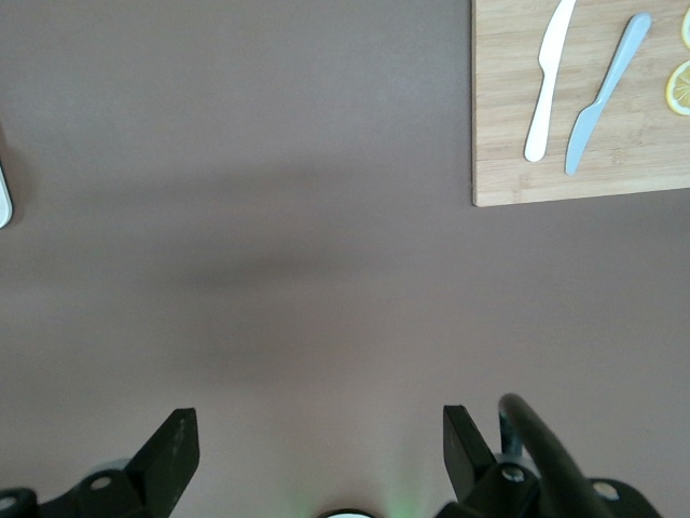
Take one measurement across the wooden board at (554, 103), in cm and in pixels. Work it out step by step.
Physical size ≈ 21.7 cm
Edges: (474, 103), (665, 103)
Size in the image = 665 - 474 = 191 px
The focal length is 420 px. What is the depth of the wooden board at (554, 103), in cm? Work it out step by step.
Depth = focal length · physical size / size in the image = 420 · 21.7 / 191 = 47.7 cm
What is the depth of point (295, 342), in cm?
57.0
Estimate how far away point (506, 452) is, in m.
0.125
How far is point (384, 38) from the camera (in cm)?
45.5
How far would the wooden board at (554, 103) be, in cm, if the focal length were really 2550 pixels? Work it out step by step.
Depth = focal length · physical size / size in the image = 2550 · 21.7 / 191 = 289.7 cm
